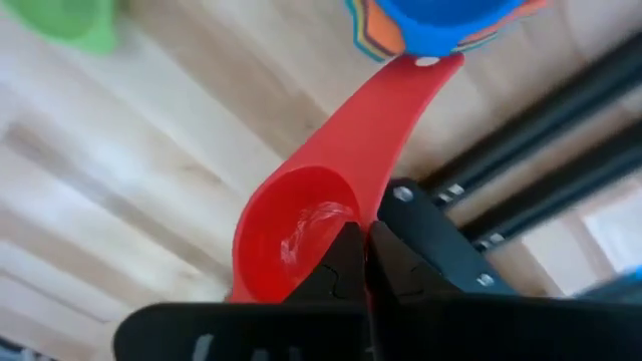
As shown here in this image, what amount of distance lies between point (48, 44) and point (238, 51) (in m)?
0.108

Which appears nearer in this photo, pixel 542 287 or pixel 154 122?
pixel 154 122

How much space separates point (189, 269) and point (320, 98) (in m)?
0.186

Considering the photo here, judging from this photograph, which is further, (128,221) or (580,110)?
(128,221)

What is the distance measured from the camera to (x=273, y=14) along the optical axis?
0.563 ft

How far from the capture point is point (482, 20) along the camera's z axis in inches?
4.38

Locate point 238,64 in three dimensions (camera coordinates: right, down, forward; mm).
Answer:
(-49, -68, 186)

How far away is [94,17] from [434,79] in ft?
0.551

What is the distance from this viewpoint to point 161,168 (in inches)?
8.80

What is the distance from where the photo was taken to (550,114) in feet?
0.599

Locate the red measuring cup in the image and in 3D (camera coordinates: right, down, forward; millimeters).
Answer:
(300, 226), at (-10, 19, 140)

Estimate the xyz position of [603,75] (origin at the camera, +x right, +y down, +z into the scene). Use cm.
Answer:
(15.3, -5.9, 17.5)

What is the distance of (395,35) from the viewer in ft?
0.395

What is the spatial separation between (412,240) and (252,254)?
0.413ft

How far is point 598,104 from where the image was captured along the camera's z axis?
17.7 centimetres

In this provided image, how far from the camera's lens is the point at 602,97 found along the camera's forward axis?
17.6cm

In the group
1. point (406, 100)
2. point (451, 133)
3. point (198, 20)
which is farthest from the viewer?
point (451, 133)

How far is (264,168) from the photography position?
0.222 m
